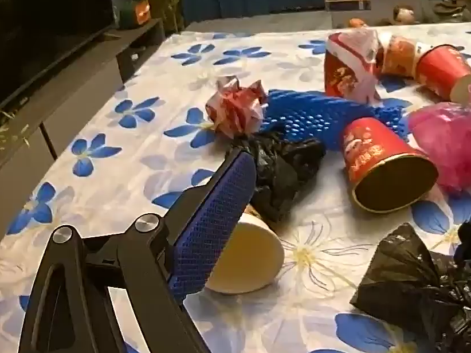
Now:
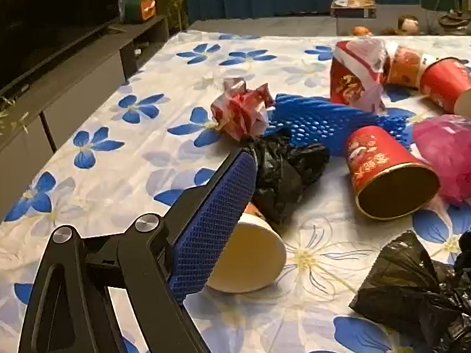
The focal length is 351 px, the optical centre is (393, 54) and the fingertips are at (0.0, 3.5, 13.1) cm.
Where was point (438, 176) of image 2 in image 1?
[435, 165]
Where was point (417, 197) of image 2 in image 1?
[416, 188]
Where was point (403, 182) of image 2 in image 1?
[400, 173]
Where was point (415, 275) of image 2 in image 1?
[414, 269]
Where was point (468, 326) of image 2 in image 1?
[470, 320]
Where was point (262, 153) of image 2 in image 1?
[256, 151]
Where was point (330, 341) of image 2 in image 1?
[332, 339]
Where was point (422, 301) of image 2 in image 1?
[422, 296]
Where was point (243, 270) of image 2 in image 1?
[242, 270]
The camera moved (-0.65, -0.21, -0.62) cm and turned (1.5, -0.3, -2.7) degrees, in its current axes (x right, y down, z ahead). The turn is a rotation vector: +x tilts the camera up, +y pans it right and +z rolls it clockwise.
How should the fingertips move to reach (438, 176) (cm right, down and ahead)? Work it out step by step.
In image 1: (435, 165)
Lens distortion: small
Corrected for the turn = (435, 165) rotated by (-1.5, 0.3, 2.7) degrees = (432, 177)
Shift in x = 432 - 438 = -6 px, too small to triangulate
Estimated depth ≈ 33.0 cm
Right of the camera ≈ 4.4 cm
Down from the camera ≈ 12.0 cm
Offset = (right, down, depth) - fingertips = (4.4, 12.0, 33.0) - (0.0, 3.5, 13.1) = (4.4, 8.5, 19.9) cm
Is that point where the fingertips would close? no
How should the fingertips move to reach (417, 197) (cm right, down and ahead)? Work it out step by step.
In image 1: (416, 188)
Lens distortion: small
Corrected for the turn = (416, 188) rotated by (-1.5, 0.3, 2.7) degrees = (411, 200)
Shift in x = 411 - 417 = -6 px, too small to triangulate
Estimated depth ≈ 31.6 cm
Right of the camera ≈ 2.3 cm
Down from the camera ≈ 13.7 cm
Offset = (right, down, depth) - fingertips = (2.3, 13.7, 31.6) - (0.0, 3.5, 13.1) = (2.3, 10.2, 18.5) cm
Is that point where the fingertips would close? no
